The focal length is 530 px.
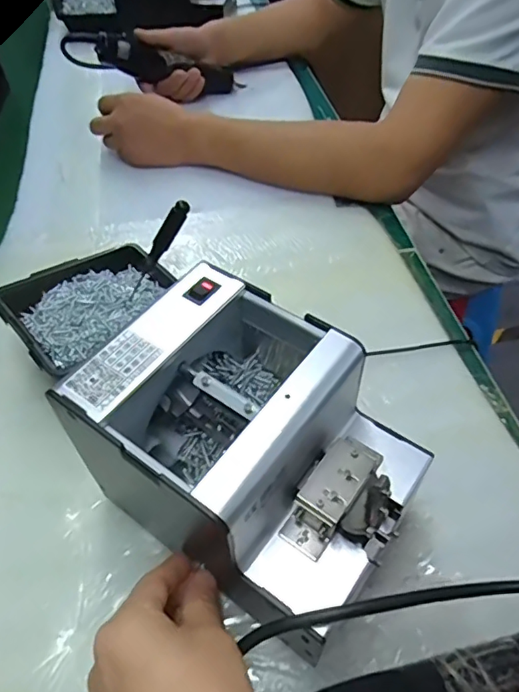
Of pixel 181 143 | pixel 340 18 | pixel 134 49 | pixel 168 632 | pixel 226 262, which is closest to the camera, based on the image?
pixel 168 632

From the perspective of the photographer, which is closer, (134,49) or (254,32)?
(134,49)

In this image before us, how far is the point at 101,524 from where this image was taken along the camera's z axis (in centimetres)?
37.7

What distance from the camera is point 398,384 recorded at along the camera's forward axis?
442 mm

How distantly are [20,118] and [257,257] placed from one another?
556 mm

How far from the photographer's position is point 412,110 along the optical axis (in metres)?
0.559

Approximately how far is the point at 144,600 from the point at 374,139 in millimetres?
513

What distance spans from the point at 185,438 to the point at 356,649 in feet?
0.547

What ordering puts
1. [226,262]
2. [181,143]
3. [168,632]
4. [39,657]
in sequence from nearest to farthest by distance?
[168,632] < [39,657] < [226,262] < [181,143]

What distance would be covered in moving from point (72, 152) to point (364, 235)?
0.420 metres

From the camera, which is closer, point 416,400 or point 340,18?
point 416,400

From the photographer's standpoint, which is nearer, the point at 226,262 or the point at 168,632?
the point at 168,632

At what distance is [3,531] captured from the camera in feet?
1.230

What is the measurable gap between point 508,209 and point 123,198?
527mm

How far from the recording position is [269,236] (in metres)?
0.581

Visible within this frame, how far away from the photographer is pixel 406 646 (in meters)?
0.328

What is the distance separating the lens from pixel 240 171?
2.121 feet

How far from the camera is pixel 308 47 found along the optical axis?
981 mm

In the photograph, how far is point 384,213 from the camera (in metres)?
0.607

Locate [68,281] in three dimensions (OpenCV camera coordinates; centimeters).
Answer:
(-16.9, -5.7, 47.0)

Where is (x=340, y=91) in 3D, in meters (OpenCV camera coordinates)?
(0.155, -0.488, 1.016)

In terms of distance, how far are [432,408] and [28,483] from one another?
320 millimetres

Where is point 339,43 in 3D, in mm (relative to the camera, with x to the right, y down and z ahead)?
(143, -542, 951)
